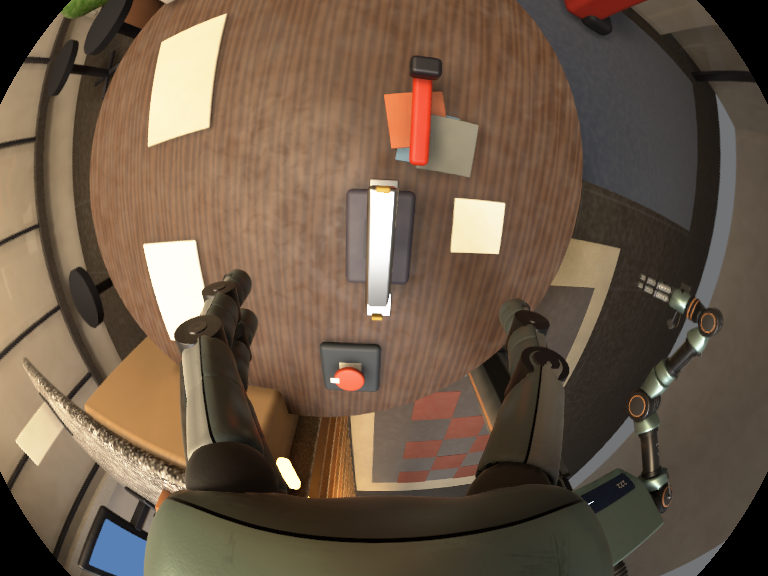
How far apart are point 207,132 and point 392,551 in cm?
54.0

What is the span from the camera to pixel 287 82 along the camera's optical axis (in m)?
0.304

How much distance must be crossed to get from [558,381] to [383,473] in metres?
2.788

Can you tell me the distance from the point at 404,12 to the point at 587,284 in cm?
173.6

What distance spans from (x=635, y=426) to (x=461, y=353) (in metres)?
0.626

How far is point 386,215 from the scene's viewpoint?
0.295 m

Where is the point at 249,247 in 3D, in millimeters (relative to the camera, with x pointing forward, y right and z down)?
(420, -245, -74)

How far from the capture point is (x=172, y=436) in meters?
0.367

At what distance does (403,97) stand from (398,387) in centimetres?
58.1

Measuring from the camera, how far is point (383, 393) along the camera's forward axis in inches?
22.61

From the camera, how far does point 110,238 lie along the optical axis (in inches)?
15.06

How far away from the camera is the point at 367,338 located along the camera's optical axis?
1.659ft

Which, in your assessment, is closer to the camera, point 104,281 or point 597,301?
point 104,281

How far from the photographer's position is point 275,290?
1.500ft

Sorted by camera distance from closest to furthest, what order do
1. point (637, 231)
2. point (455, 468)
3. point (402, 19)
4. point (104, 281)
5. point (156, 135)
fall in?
1. point (402, 19)
2. point (156, 135)
3. point (104, 281)
4. point (637, 231)
5. point (455, 468)

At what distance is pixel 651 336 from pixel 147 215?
3617 millimetres

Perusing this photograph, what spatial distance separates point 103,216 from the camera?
14.02 inches

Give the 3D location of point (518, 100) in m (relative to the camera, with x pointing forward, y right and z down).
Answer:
(0.319, 0.234, -0.326)

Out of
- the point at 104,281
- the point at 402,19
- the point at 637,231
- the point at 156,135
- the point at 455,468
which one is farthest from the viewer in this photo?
the point at 455,468

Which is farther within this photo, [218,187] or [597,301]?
[597,301]

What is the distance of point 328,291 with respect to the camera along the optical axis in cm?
46.1

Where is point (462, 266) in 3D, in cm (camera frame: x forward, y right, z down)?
(44.7, 14.2, -3.9)
